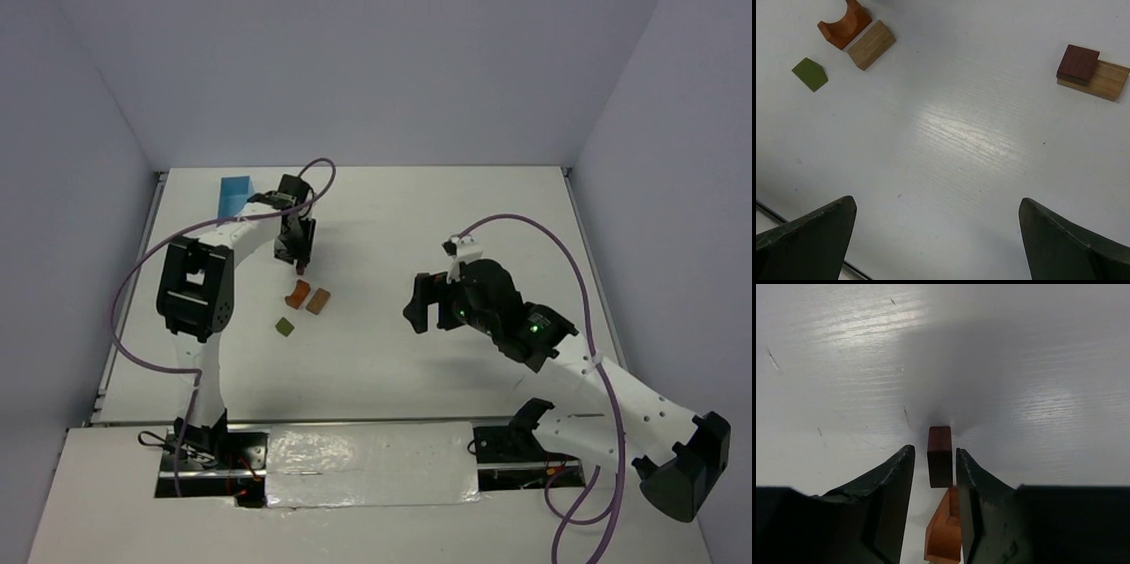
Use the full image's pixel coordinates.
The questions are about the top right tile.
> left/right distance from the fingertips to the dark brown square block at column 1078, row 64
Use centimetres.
Right: 13.0 centimetres
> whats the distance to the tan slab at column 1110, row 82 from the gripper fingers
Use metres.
About 0.229 metres
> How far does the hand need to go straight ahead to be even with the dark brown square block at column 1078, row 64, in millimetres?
About 169 millimetres
